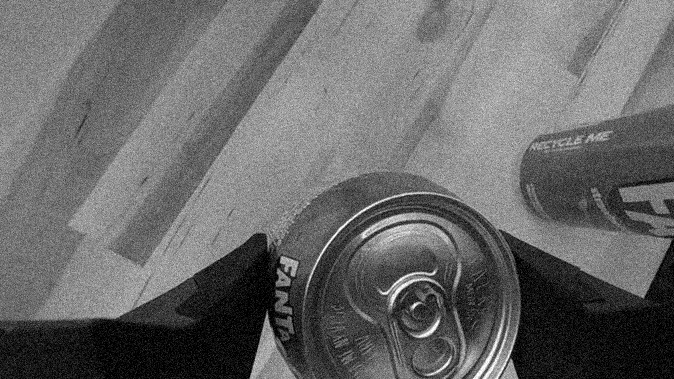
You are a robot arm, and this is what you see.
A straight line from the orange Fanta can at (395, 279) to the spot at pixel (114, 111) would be one hundred eighty-three millimetres long.
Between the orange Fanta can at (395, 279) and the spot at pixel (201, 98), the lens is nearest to the orange Fanta can at (395, 279).
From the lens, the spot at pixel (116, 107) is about one hundred eighty-four millimetres away.
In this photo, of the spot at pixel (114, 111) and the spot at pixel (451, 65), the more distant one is the spot at pixel (451, 65).
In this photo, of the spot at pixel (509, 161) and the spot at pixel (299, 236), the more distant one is the spot at pixel (509, 161).
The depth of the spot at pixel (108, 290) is one hundred eighty-five millimetres.
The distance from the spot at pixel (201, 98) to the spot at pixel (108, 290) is one hundred seventeen millimetres.
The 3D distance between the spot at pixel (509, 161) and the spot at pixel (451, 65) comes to seventy-six millimetres.
